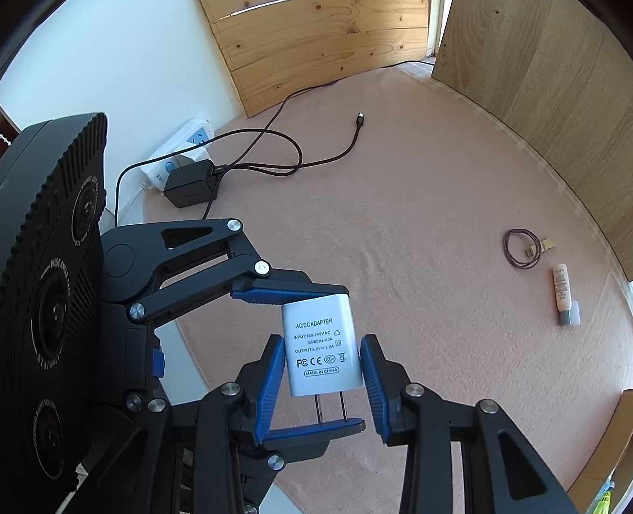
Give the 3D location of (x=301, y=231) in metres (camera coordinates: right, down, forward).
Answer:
(-0.015, -0.027, 0.265)

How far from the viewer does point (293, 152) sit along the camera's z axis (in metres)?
0.31

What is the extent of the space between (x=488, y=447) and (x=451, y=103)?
47.8 cm

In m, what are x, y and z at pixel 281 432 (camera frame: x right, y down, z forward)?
(-0.016, 0.076, 0.090)

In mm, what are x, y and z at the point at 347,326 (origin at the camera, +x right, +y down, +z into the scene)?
(14, 32, 113)

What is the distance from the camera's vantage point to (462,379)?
184 mm

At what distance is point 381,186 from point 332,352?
21.9 cm

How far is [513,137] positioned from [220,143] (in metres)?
0.49

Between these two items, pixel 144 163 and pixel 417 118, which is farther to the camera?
pixel 417 118

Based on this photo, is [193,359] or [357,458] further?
[193,359]

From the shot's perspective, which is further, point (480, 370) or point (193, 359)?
point (193, 359)

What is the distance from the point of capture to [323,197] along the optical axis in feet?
0.91

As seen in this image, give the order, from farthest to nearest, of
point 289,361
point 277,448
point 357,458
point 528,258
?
1. point 528,258
2. point 357,458
3. point 289,361
4. point 277,448

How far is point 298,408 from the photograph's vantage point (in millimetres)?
195

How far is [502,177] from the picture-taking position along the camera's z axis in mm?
265

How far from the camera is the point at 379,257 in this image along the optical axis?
242mm

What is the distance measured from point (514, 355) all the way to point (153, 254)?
0.30 meters

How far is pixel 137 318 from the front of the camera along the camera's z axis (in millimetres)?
82

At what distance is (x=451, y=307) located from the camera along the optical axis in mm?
212

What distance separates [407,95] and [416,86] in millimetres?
49

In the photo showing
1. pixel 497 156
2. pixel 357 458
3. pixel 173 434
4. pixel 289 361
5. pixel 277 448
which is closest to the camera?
pixel 173 434

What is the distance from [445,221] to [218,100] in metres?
0.37

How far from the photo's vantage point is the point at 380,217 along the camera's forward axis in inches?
10.22
